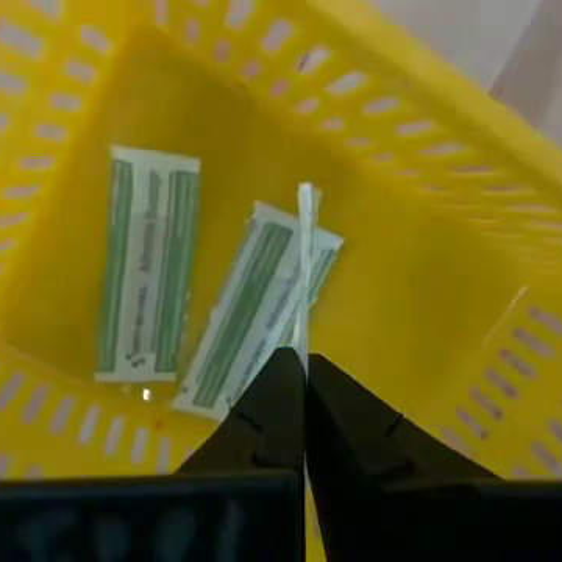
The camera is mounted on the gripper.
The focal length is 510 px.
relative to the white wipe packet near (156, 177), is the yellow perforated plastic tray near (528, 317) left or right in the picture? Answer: right
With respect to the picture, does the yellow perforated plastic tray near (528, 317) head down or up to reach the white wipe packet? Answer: up
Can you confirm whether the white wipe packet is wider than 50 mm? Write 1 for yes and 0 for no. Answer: 0
